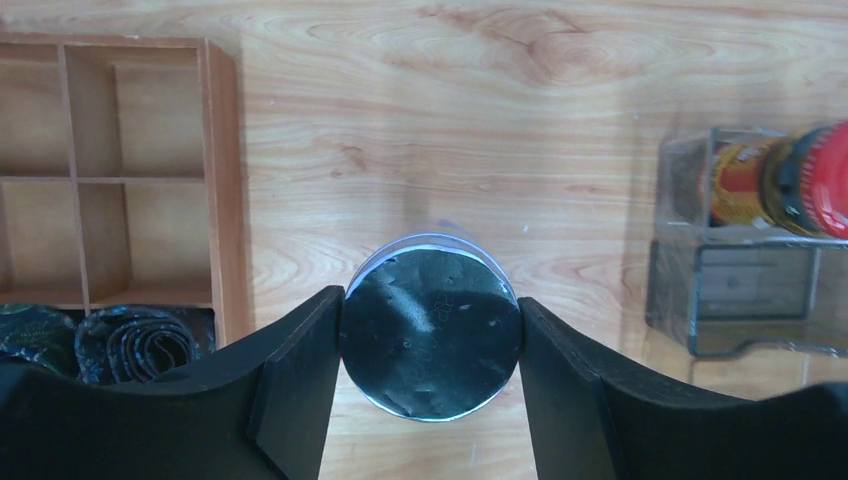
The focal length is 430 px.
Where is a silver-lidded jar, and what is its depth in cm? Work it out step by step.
Position in the image: (431, 317)
Endpoints: (346, 369), (511, 287)
Apparent size = √((511 − 346)² + (369 − 287)²) = 184 px
Physical size ≈ 5.4 cm
Depth = focal length × physical size ÷ apparent size = 430 × 5.4 ÷ 184 = 12.6 cm
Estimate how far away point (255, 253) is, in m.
0.337
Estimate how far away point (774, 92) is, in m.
0.350
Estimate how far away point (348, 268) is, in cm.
34.4
